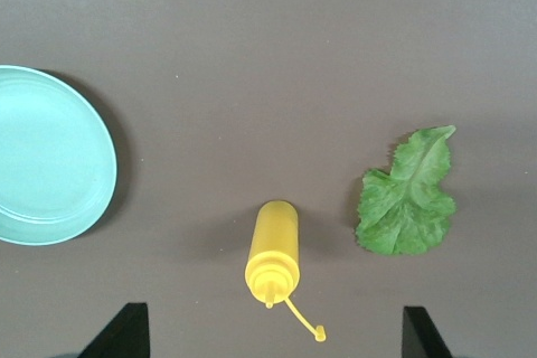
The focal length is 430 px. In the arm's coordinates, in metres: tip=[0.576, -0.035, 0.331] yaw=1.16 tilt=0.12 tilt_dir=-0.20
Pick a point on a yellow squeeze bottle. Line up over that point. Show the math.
Yellow squeeze bottle: at (272, 267)
Going straight down, the gripper lands at: (287, 142)
Gap right in the image: about -0.014 m
Gap up in the image: about -0.079 m
Image right, in the arm's axes = (cos(yaw), sin(yaw)) = (cos(1.16), sin(1.16)) = (0.399, 0.917)
Image up, in the arm's axes = (-sin(yaw), cos(yaw)) = (-0.917, 0.399)
Move = gap right * image right + gap up * image up = -0.014 * (0.399, 0.917) + (-0.079) * (-0.917, 0.399) = (0.067, -0.044) m
Goal = tip + move = (0.576, -0.035) + (0.067, -0.044) = (0.643, -0.079) m
Length of the move = sqrt(0.067^2 + (-0.044)^2) = 0.080 m
Lined up before moving (within 0.02 m)? 0.080 >= 0.02, so no
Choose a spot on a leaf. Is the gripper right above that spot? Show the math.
Leaf: at (406, 212)
Going straight down, the gripper lands at: (287, 142)
Gap right in the image: about 0.137 m
Gap up in the image: about -0.083 m
Image right, in the arm's axes = (cos(yaw), sin(yaw)) = (cos(1.16), sin(1.16)) = (0.399, 0.917)
Image up, in the arm's axes = (-sin(yaw), cos(yaw)) = (-0.917, 0.399)
Move = gap right * image right + gap up * image up = 0.137 * (0.399, 0.917) + (-0.083) * (-0.917, 0.399) = (0.131, 0.093) m
Goal = tip + move = (0.576, -0.035) + (0.131, 0.093) = (0.707, 0.058) m
Length of the move = sqrt(0.131^2 + 0.093^2) = 0.161 m
Lined up (within 0.02 m)? 0.161 >= 0.02, so no
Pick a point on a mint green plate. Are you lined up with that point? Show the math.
Mint green plate: at (30, 148)
Going straight down, the gripper lands at: (287, 142)
Gap right in the image: about -0.283 m
Gap up in the image: about 0.000 m
Image right, in the arm's axes = (cos(yaw), sin(yaw)) = (cos(1.16), sin(1.16)) = (0.399, 0.917)
Image up, in the arm's axes = (-sin(yaw), cos(yaw)) = (-0.917, 0.399)
Move = gap right * image right + gap up * image up = -0.283 * (0.399, 0.917) + 0.000 * (-0.917, 0.399) = (-0.113, -0.260) m
Goal = tip + move = (0.576, -0.035) + (-0.113, -0.260) = (0.463, -0.295) m
Length of the move = sqrt((-0.113)^2 + (-0.260)^2) = 0.283 m
Lined up (within 0.02 m)? 0.283 >= 0.02, so no
